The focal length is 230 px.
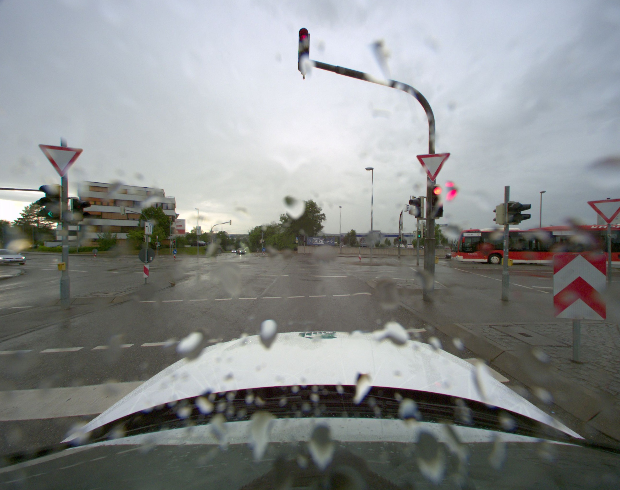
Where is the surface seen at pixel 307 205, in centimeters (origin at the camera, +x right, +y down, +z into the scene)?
(-148, -803, 4929)

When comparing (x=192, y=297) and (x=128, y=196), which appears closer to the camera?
(x=192, y=297)

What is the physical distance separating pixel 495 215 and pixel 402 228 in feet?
81.0

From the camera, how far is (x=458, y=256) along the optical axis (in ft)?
65.4

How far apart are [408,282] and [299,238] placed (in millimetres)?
39464

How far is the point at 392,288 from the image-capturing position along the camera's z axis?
7455 mm

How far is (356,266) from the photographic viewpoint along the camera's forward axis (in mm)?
16931

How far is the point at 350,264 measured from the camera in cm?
1960

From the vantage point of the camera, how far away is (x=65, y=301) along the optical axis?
6.47 metres

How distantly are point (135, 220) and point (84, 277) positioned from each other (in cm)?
5631

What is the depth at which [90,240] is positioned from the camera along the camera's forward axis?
54247mm

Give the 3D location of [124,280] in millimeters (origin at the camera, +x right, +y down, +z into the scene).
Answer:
(-6974, 1321, 8531)

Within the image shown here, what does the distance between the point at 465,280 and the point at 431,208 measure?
6.18 meters

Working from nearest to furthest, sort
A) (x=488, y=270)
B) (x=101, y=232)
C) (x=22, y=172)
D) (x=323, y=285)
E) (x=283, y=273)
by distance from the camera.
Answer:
(x=488, y=270) → (x=22, y=172) → (x=323, y=285) → (x=283, y=273) → (x=101, y=232)

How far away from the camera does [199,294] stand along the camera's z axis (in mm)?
7510

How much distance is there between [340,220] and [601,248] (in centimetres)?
2826

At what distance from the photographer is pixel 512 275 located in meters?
3.00

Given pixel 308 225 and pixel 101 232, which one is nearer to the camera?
pixel 308 225

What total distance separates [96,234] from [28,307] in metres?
65.3

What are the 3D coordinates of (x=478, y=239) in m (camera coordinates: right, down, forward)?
(13.86, -0.37, 19.52)

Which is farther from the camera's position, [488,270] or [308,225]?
[308,225]

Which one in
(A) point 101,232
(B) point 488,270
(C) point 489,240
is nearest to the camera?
(B) point 488,270

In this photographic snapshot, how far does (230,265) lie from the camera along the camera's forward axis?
788 inches
